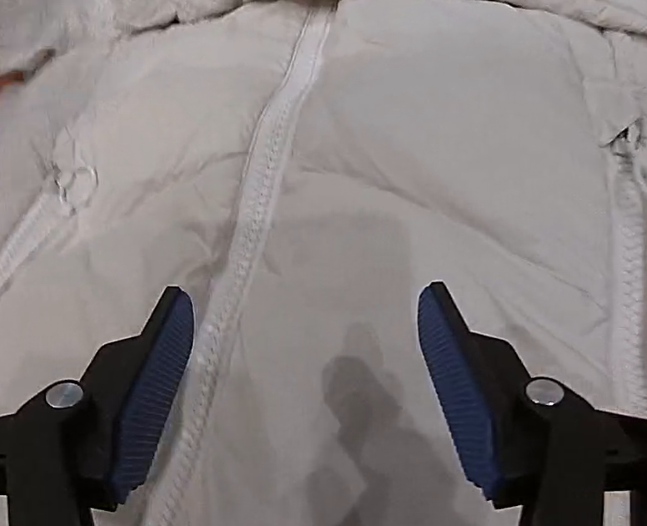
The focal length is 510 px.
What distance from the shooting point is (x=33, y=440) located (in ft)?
0.22

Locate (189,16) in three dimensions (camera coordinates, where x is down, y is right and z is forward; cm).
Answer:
(-15.8, -8.8, 29.9)

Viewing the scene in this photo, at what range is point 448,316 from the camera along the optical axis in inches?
4.25

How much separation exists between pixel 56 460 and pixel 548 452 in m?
0.07

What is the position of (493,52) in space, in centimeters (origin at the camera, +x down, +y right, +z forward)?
(-9.9, 8.4, 22.6)

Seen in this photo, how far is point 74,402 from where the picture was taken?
0.07 meters

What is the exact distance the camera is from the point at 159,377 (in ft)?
0.31

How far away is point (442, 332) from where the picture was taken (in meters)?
0.11

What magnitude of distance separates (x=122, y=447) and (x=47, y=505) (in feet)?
0.06

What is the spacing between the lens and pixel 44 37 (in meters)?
0.33

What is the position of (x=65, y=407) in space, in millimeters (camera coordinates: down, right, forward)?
(25, -41, 74)

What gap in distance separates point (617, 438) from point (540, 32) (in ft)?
0.73

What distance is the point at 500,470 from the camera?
7.1cm

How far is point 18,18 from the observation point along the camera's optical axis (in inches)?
13.40

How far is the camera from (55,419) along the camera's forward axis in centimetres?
7.1
